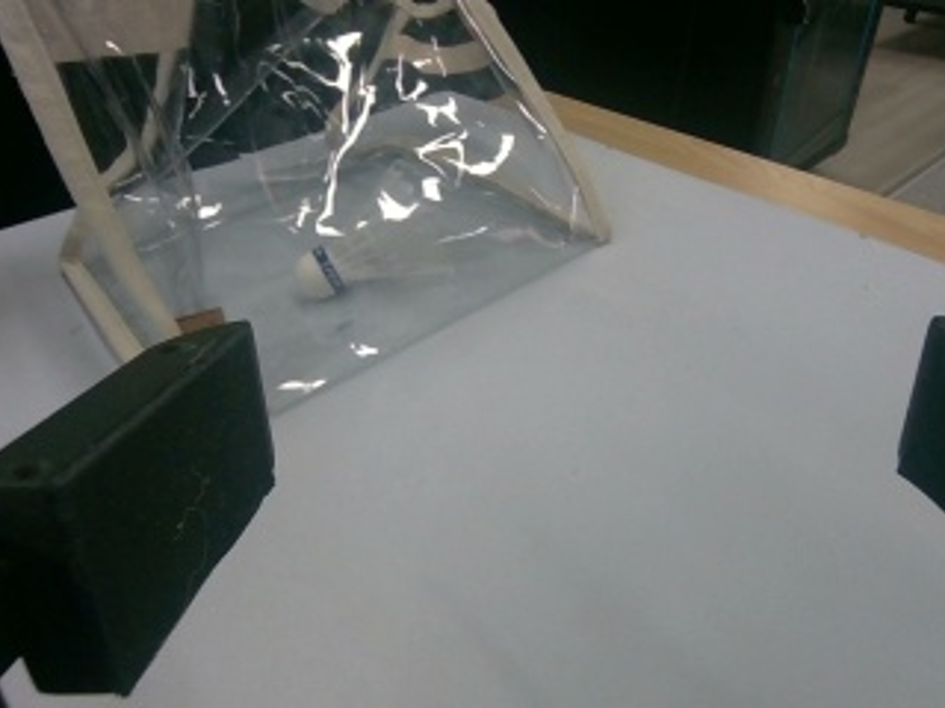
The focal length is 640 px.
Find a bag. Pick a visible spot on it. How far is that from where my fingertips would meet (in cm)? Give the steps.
Where the fingertips would meet: at (590, 391), depth ≈ 11.2 cm
Bag: at (317, 157), depth ≈ 44.2 cm
Ahead = object depth - fingertip depth = 44.2 - 11.2 = 33.0 cm
Right of the fingertips ≈ -16.2 cm
Down from the fingertips ≈ -14.2 cm
Distance = √(ahead² + right² + down²) = √(33.0² + (-16.2)² + (-14.2)²) = 39.4 cm
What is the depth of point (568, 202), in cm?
40.6
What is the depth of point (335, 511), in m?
0.245
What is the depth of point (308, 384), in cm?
29.9
